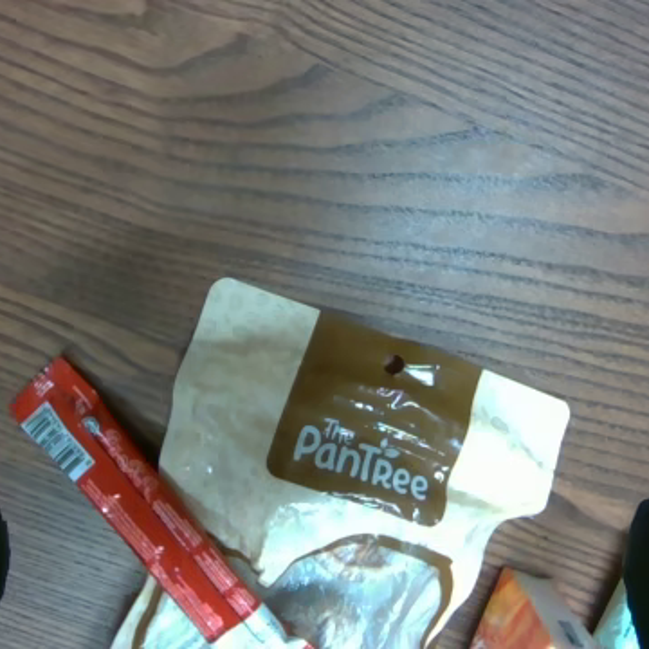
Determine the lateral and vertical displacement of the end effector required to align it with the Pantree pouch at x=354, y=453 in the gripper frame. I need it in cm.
Right: 1.8cm, down: 6.7cm

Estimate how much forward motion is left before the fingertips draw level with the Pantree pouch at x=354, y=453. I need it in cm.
10.6cm

